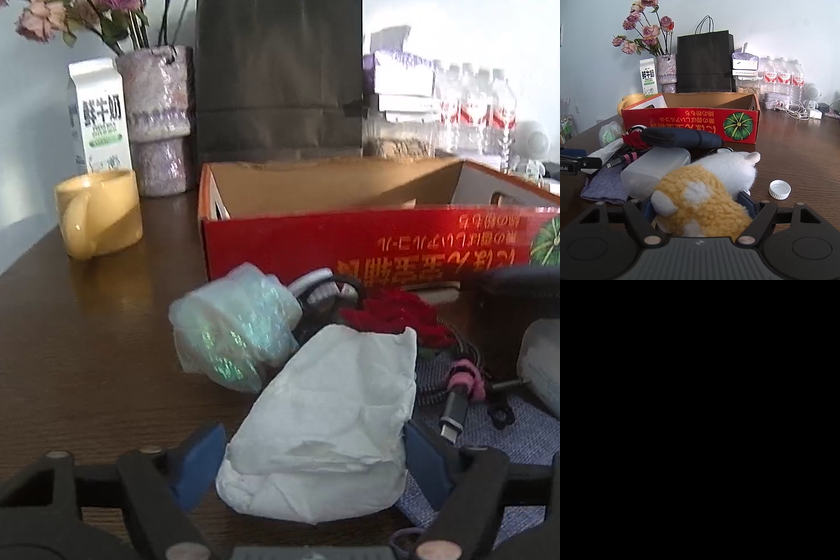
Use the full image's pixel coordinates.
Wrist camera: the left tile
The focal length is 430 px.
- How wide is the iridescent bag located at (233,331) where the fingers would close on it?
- The iridescent bag located at (233,331) is roughly 2.8 in across.
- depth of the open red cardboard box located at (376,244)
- From the lens, the open red cardboard box located at (376,244) is about 11.5 in away.
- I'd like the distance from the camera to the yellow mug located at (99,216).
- The camera is separated from the yellow mug located at (99,216) by 15.3 in.
